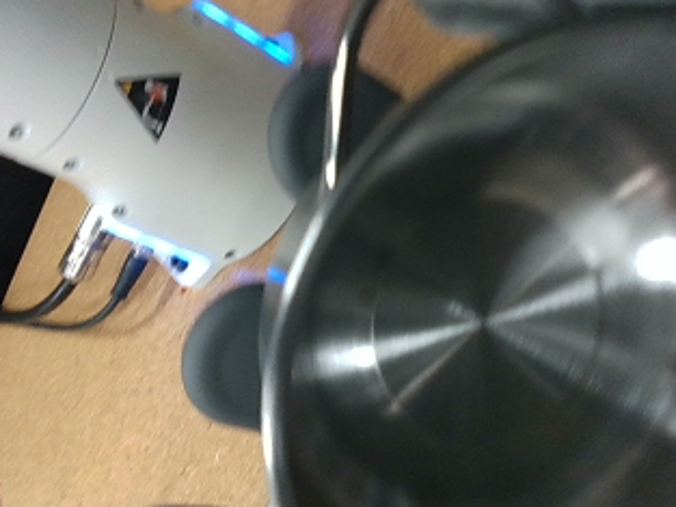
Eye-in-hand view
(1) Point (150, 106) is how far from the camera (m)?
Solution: Looks like 0.356 m.
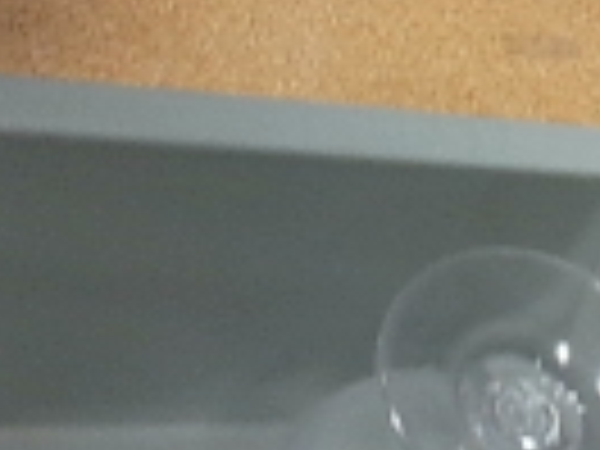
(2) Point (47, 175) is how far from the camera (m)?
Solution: Looks like 0.318 m.
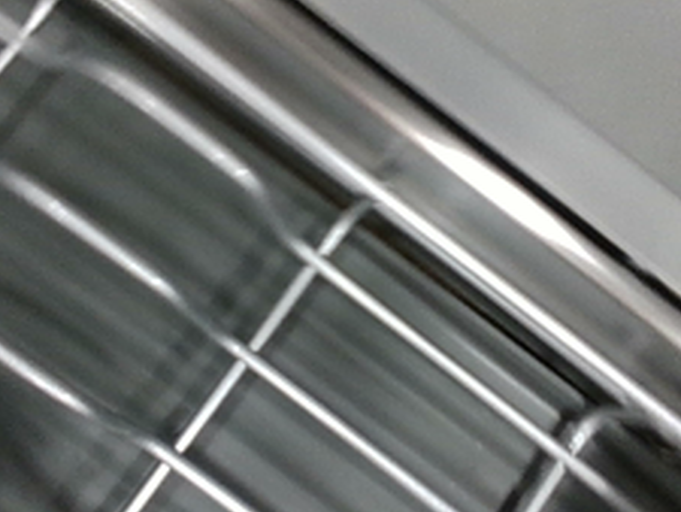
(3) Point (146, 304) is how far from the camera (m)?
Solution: Looks like 0.244 m.
